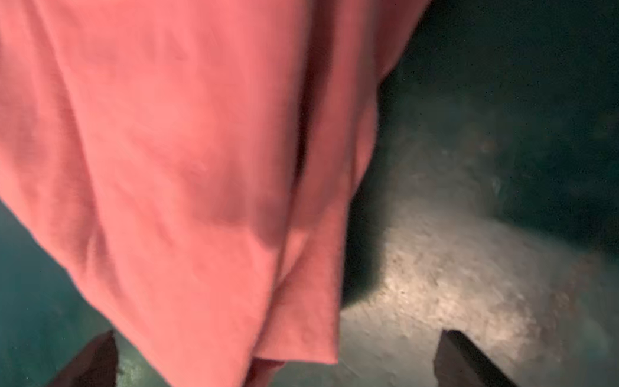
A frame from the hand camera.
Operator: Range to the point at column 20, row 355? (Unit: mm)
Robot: 357mm.
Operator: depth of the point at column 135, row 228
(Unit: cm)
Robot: 13.9cm.
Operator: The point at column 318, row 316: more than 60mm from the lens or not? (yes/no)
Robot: Yes.
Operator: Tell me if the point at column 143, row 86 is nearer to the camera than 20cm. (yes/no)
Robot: Yes.
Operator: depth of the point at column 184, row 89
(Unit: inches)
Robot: 4.2in.
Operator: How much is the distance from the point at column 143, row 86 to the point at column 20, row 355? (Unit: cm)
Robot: 36.4cm.
